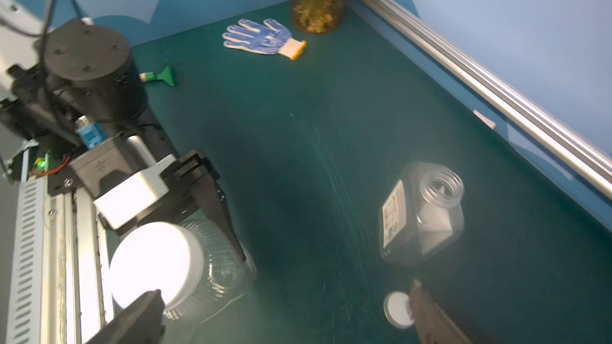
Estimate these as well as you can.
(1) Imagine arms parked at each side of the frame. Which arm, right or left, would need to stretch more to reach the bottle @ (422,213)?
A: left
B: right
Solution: A
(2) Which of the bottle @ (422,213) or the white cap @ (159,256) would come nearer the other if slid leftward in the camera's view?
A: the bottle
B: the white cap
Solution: A
